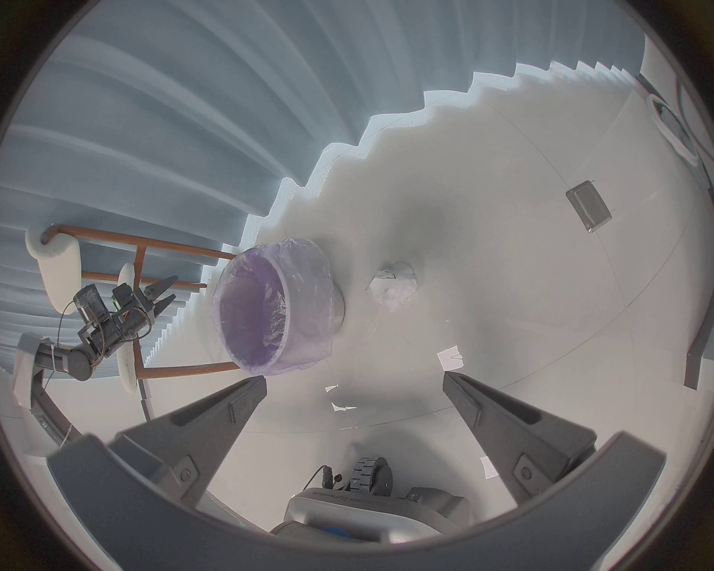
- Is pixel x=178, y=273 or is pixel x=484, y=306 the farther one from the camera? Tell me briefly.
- Pixel x=178, y=273 is the more distant one.
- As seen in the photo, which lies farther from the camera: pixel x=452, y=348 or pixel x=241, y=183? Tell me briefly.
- Pixel x=241, y=183 is more distant.
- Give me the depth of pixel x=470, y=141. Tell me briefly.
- It's about 41.8 cm away.
